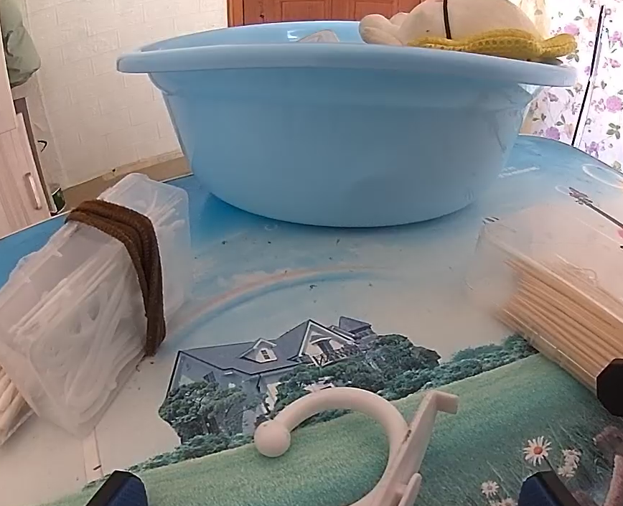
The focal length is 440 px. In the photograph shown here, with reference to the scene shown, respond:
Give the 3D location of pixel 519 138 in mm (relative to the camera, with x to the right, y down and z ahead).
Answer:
(195, -118, 383)

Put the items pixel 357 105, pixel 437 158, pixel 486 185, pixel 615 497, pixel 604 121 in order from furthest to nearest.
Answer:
pixel 604 121
pixel 486 185
pixel 437 158
pixel 357 105
pixel 615 497

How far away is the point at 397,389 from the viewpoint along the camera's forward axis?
0.445 feet

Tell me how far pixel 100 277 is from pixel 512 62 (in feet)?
0.52

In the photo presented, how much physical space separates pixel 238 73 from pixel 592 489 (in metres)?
0.18

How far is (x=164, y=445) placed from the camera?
120 millimetres

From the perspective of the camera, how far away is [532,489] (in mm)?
88

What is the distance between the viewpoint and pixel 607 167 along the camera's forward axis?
35.2 centimetres

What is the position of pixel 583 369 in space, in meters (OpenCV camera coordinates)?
(0.097, 0.037, 0.132)

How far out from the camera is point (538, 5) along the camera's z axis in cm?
132.2

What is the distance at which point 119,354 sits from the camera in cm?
13.4

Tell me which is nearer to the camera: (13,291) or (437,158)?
(13,291)

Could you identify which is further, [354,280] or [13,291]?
[354,280]

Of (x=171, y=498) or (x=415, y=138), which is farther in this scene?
(x=415, y=138)

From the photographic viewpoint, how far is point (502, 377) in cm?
13.8

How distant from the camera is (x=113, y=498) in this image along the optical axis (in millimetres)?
83

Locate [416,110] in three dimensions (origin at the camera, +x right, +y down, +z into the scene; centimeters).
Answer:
(3.9, -5.6, 16.1)

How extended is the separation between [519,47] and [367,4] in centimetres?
172.8

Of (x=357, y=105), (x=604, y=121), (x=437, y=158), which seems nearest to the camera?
(x=357, y=105)

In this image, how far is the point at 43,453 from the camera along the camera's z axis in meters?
0.12

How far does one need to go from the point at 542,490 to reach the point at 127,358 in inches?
5.27

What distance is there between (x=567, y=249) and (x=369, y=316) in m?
0.13

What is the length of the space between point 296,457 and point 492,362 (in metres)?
0.08
